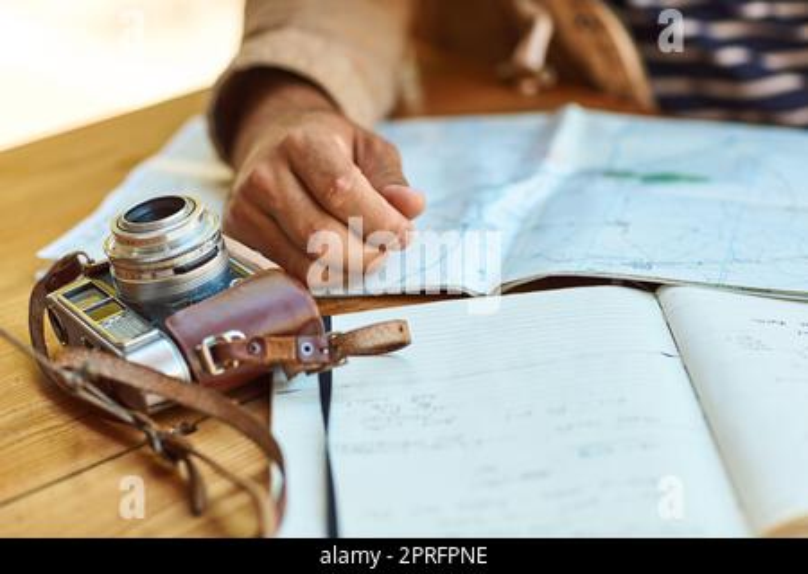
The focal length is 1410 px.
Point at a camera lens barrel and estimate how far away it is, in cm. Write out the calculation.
Position in the image: (166, 250)
Endpoints: (110, 264), (221, 235)
Size in the image = √((221 − 110)² + (264 − 235)²) = 115 px
Real size ≈ 4.7 cm
Depth = focal length × real size ÷ size in the image = 1410 × 4.7 ÷ 115 = 57.6 cm
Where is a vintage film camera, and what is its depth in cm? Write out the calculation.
Position in the image: (176, 296)
Endpoints: (51, 293), (316, 311)
Size in the image = √((316 − 51)² + (311 − 293)²) = 266 px
Real size ≈ 10.9 cm
Depth = focal length × real size ÷ size in the image = 1410 × 10.9 ÷ 266 = 57.8 cm
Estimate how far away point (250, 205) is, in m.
0.68
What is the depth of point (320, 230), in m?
0.65
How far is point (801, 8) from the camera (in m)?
0.85
